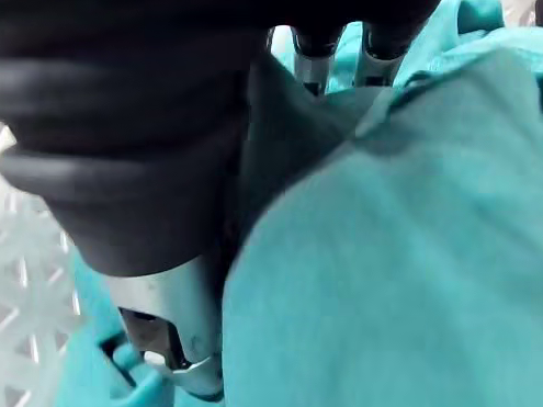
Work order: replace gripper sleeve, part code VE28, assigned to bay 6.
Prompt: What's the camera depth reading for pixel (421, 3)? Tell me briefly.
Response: About 8.1 cm from the camera.

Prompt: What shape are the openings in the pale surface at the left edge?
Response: Roughly triangular

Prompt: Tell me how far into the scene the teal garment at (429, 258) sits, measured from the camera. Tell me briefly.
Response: 7.1 cm from the camera.

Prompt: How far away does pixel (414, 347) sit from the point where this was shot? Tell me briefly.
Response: Approximately 6.2 cm.

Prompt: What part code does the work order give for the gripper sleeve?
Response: VE28

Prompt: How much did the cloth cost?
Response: The photo can't show what the cloth cost, so I can't tell.

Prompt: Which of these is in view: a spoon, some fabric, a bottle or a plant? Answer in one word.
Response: Fabric

